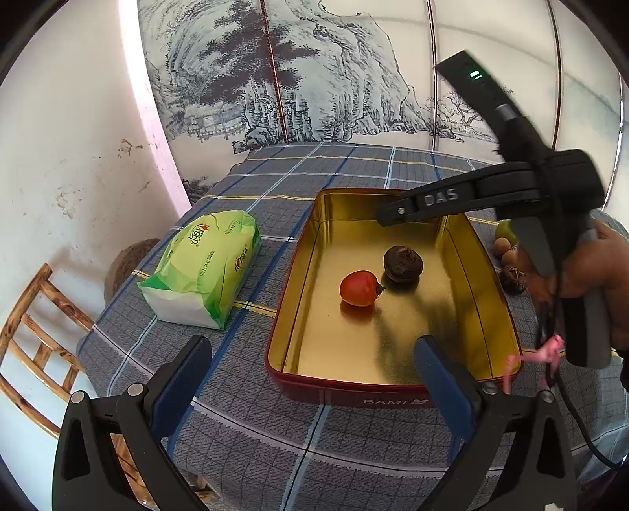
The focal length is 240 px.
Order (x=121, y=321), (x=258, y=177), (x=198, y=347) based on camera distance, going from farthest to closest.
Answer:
1. (x=258, y=177)
2. (x=121, y=321)
3. (x=198, y=347)

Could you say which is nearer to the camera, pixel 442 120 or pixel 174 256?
pixel 174 256

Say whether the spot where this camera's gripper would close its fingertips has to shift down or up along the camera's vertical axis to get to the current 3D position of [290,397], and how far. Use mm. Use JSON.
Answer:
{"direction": "down", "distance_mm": 60}

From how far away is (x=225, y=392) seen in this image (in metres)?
0.168

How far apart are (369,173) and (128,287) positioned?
18.25 inches

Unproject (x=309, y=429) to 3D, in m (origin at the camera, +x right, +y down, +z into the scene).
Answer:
(-0.003, 0.115, 0.144)

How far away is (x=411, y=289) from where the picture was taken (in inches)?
8.95

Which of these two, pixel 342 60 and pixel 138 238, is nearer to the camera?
pixel 342 60

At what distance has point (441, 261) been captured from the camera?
0.820 feet

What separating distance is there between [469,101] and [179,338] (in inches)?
11.84

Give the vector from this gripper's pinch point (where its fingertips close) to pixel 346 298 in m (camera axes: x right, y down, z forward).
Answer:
(0.029, -0.008, 0.077)

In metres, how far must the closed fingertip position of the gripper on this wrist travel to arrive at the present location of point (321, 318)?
0.086

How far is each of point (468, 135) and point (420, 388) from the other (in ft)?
2.680

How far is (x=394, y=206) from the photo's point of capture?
180mm

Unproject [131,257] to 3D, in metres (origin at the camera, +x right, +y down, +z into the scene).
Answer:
(-0.647, -0.034, 0.684)

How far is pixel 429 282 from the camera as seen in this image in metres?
0.231

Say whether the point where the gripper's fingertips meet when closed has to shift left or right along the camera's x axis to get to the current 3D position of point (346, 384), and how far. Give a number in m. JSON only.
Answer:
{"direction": "right", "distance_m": 0.019}

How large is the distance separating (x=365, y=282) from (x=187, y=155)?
0.915 metres

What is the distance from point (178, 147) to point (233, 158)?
25.4 centimetres

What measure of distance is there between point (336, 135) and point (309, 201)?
1.500 feet

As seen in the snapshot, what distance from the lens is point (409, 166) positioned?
1.514 ft

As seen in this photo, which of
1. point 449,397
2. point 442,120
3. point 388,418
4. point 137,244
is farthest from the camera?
point 137,244

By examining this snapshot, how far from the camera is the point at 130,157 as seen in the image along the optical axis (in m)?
0.665

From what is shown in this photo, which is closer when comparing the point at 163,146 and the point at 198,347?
the point at 198,347

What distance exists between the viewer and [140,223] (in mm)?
783

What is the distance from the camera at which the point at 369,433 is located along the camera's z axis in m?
0.136

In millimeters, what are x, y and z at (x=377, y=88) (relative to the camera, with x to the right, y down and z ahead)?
(193, -536, 563)
